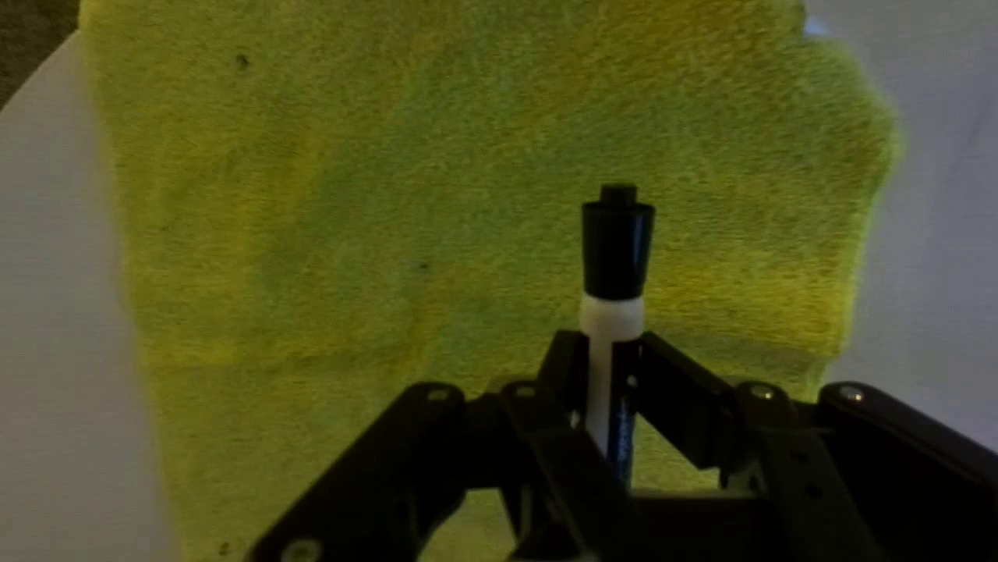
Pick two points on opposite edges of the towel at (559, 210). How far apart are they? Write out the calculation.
Real size ≈ 34.0 cm
Endpoints: (125, 285), (896, 152)
Size in pixels = √((896 − 125)² + (285 − 152)²) = 782 px
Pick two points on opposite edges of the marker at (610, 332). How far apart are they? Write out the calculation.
Real size ≈ 1.6 cm
Endpoints: (581, 330), (639, 335)
Size in pixels = √((639 − 581)² + (335 − 330)²) = 58 px
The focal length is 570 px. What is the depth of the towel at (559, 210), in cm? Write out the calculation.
Depth = focal length × real size / size in pixels = 570 × 34.0 / 782 = 24.8 cm
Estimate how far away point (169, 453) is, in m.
0.321
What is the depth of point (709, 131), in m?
0.198
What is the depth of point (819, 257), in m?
0.205
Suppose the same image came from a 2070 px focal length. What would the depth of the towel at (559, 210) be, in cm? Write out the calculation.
Depth = focal length × real size / size in pixels = 2070 × 34.0 / 782 = 90.0 cm
